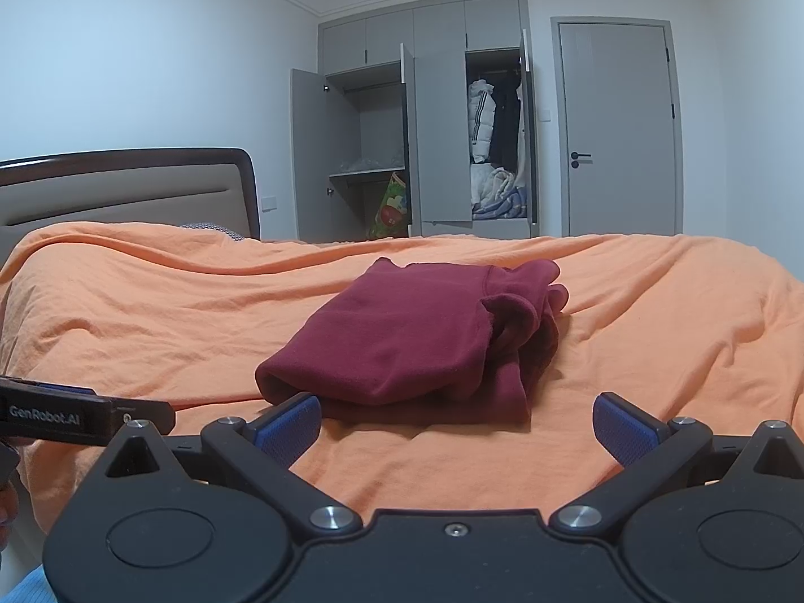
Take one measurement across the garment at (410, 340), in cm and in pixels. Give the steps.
Physical size ≈ 21.6 cm
Endpoints: (290, 340), (557, 342)
Apparent size = √((557 − 290)² + (342 − 340)²) = 267 px
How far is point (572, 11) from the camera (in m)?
2.403
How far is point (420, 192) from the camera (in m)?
2.979
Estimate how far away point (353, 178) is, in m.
3.469
